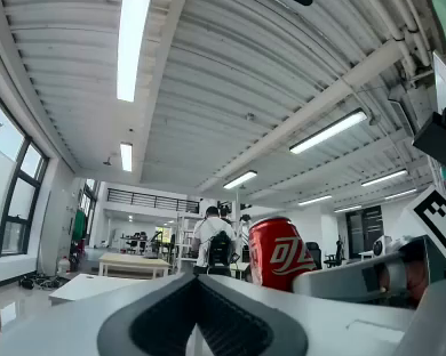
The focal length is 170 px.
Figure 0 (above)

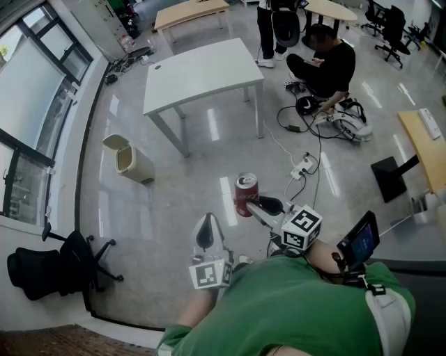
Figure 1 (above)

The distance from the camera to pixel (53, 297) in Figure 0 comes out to 0.4 m.
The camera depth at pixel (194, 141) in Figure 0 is 3.1 m.
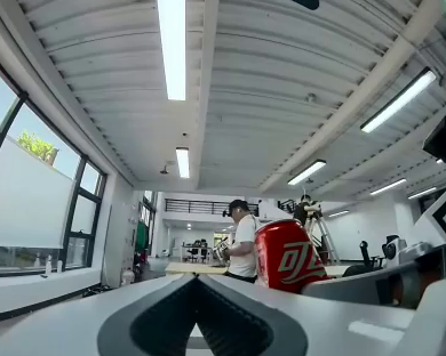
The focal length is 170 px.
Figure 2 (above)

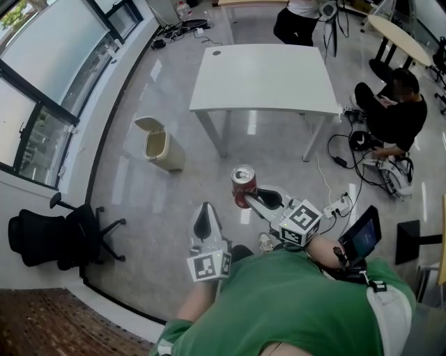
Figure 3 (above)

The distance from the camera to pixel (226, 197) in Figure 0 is 5.3 m.
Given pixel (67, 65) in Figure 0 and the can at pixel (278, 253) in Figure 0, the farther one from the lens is pixel (67, 65) in Figure 0.
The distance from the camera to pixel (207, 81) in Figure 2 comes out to 1.7 m.
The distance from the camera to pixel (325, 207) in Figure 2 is 6.2 m.
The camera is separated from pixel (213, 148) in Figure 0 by 3.4 m.
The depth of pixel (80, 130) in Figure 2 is 2.1 m.
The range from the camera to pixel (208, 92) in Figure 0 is 2.1 m.
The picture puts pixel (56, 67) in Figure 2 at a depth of 1.3 m.
